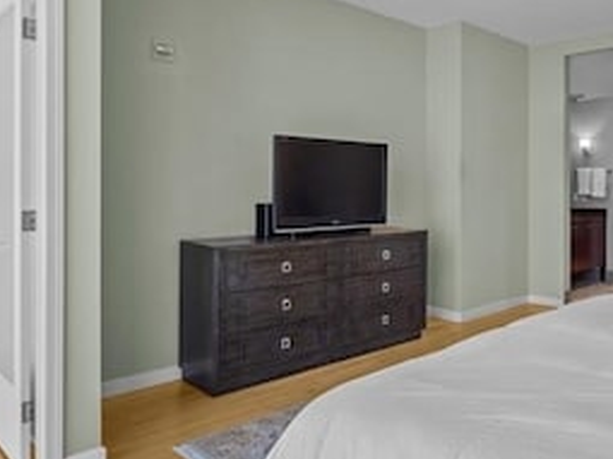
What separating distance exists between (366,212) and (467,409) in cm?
320

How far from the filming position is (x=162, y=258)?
3.99 meters

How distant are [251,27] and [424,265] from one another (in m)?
2.10

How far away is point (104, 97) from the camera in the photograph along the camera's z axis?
12.0 ft

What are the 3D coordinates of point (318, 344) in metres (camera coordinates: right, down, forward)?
(0.13, 0.72, 4.07)

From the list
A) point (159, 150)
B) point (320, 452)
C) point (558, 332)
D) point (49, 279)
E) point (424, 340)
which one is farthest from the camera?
point (424, 340)

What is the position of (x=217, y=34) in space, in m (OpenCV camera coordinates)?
(-0.52, -1.25, 4.07)

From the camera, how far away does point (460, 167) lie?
16.5 feet

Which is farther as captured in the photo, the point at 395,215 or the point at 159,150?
the point at 395,215

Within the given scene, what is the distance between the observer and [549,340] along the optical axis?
6.29 ft

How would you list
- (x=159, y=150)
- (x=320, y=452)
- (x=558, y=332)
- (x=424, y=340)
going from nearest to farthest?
(x=320, y=452)
(x=558, y=332)
(x=159, y=150)
(x=424, y=340)

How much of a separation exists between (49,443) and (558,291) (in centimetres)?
430

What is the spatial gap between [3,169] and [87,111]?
52 centimetres

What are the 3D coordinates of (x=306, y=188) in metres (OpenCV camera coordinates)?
(0.05, -0.29, 4.21)

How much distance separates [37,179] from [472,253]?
11.5 ft

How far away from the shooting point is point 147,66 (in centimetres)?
381

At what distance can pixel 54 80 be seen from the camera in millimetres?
2635

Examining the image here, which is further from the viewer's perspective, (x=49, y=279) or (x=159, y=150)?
(x=159, y=150)

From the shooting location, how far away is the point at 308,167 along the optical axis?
166 inches

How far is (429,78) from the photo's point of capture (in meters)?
5.26

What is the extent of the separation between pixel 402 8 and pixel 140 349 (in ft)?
10.0

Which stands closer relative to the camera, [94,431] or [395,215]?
[94,431]

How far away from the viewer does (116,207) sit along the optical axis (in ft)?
12.5
